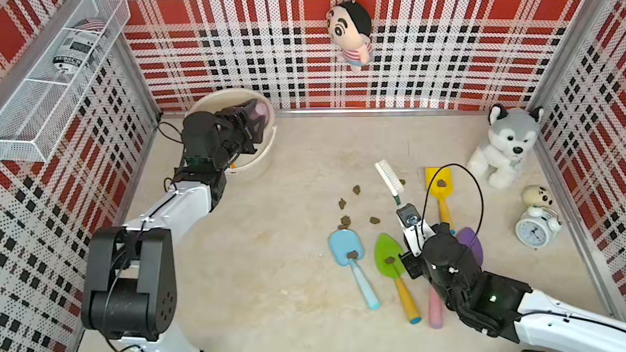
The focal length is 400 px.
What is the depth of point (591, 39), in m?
1.016
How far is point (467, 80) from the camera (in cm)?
121.1
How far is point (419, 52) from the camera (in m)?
1.134
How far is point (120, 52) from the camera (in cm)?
105.3
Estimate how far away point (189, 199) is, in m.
0.619
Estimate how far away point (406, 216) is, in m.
0.675
